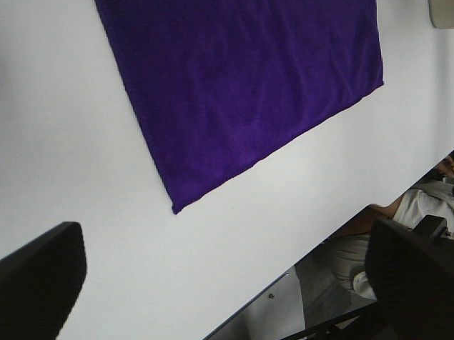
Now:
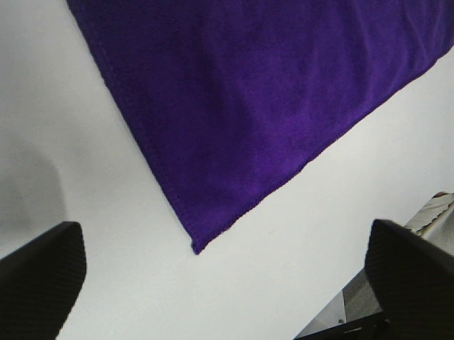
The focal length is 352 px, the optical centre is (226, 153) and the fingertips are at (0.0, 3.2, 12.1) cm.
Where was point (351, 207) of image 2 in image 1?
[294, 203]
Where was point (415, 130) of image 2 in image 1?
[346, 149]
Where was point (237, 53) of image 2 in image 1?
[208, 79]
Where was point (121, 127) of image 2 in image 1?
[131, 118]
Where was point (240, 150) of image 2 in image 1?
[209, 143]
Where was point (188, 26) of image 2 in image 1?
[177, 58]
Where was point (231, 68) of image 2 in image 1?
[204, 87]
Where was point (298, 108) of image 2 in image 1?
[251, 120]
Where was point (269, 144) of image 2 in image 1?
[229, 142]
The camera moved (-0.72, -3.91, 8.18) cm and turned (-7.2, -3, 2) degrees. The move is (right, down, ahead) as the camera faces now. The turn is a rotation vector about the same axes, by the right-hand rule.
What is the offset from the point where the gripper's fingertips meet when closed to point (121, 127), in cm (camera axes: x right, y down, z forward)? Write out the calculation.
Same point in image 1: (131, 118)
Lens distortion: small
With the camera's turn undone = (131, 118) rotated by (7.2, 3, -2) degrees = (147, 76)
Parallax in y = 76 - 127 = -51 px
Pixels from centre = 76 - 153 = -77 px
Depth = (focal length * move down - pixels from centre * move ahead) / parallax = (352 * (-3.91) - (-77) * 8.18) / (-51) = (-1376.32 - (-629.86)) / (-51) = -746.46 / (-51) = 14.6 cm
Right of the camera = (x - centre x) * depth / focal length = (121 - 226) * 14.6 / 352 = -4.4 cm
Down from the camera = (y - centre y) * depth / focal length = (127 - 153) * 14.6 / 352 = -1.1 cm
Offset = (right, down, depth) - fingertips = (-4.4, -1.1, 14.6) - (0.0, 3.2, 12.1) = (-4.4, -4.3, 2.5) cm
Is that point where the fingertips would close? no
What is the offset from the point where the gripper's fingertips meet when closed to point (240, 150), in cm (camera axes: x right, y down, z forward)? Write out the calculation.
Same point in image 1: (209, 143)
Lens distortion: small
With the camera's turn undone = (209, 143) rotated by (7.2, 3, -2) degrees = (226, 99)
Parallax in y = 99 - 150 = -51 px
Pixels from centre = 99 - 153 = -54 px
Depth = (focal length * move down - pixels from centre * move ahead) / parallax = (352 * (-3.91) - (-54) * 8.18) / (-51) = (-1376.32 - (-441.72)) / (-51) = -934.6 / (-51) = 18.3 cm
Right of the camera = (x - centre x) * depth / focal length = (240 - 226) * 18.3 / 352 = 0.7 cm
Down from the camera = (y - centre y) * depth / focal length = (150 - 153) * 18.3 / 352 = -0.2 cm
Offset = (right, down, depth) - fingertips = (0.7, -0.2, 18.3) - (0.0, 3.2, 12.1) = (0.7, -3.4, 6.2) cm
Is that point where the fingertips would close? no
